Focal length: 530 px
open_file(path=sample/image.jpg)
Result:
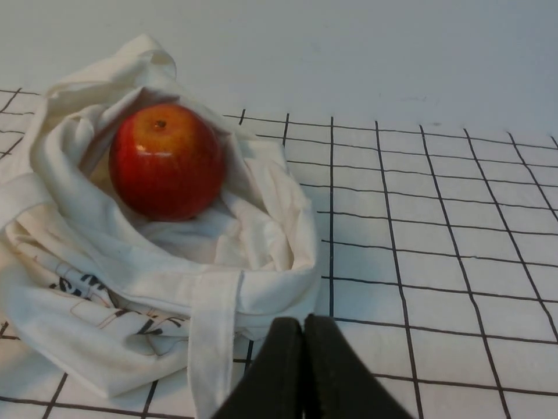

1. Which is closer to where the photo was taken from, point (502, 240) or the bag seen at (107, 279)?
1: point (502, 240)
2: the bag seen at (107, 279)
2: the bag seen at (107, 279)
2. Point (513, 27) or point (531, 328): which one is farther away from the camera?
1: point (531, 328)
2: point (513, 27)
2: point (513, 27)
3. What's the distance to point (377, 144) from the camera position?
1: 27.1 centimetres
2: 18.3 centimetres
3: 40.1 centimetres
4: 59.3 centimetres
4: 59.3 centimetres
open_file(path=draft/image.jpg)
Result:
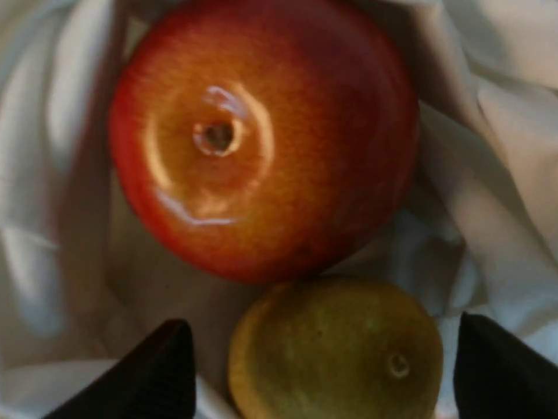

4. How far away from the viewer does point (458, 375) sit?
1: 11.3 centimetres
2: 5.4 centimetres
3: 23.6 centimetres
1: 11.3 centimetres
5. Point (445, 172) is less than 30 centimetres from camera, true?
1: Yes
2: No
1: Yes
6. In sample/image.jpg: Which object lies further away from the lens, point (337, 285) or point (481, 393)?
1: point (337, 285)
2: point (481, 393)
1: point (337, 285)
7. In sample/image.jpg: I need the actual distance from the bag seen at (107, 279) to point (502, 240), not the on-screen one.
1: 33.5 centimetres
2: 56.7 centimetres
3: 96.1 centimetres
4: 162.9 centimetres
1: 33.5 centimetres
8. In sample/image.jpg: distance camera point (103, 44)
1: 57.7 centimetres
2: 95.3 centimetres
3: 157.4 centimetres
1: 57.7 centimetres
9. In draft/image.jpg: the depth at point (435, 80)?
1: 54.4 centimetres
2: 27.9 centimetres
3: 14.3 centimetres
3: 14.3 centimetres
